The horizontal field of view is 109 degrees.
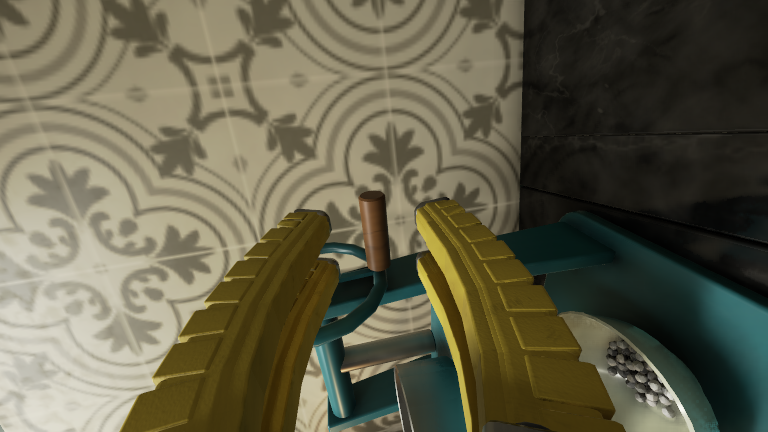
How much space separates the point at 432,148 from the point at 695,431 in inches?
13.57

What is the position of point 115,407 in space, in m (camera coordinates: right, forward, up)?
(-0.403, 0.415, -0.287)

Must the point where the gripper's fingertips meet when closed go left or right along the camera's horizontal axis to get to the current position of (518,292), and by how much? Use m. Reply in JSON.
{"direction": "right", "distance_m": 0.043}

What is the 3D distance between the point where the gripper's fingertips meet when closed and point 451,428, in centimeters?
14.9

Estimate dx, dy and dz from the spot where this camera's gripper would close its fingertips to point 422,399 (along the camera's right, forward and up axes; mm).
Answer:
(33, 58, -120)

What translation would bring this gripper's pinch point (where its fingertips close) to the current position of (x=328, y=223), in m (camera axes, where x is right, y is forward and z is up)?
(-0.023, -0.008, 0.012)

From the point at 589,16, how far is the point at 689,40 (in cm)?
10.4

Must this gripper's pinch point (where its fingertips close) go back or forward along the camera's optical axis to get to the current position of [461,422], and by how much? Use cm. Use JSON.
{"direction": "forward", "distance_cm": 4.8}

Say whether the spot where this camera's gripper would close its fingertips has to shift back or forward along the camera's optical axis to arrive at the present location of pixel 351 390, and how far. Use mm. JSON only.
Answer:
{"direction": "forward", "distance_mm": 163}

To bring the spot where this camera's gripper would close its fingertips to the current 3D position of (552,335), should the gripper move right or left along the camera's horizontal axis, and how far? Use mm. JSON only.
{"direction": "right", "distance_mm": 45}

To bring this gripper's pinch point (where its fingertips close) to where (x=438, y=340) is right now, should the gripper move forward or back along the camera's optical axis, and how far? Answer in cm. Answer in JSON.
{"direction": "forward", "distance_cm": 13.7}

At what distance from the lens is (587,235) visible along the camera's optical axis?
30.1cm

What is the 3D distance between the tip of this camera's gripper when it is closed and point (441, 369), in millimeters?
146

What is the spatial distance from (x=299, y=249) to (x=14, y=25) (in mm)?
445

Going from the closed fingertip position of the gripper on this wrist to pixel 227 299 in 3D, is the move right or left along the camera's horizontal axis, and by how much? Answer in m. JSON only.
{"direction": "left", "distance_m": 0.044}

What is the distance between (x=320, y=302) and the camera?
0.128 m

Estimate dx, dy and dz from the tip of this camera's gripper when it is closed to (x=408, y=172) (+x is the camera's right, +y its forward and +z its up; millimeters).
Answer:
(40, 251, 78)

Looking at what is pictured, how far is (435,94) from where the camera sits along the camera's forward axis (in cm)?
37.5

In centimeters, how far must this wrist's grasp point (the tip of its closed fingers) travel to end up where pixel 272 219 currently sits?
27.9

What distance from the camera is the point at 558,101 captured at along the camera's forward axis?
0.334 metres
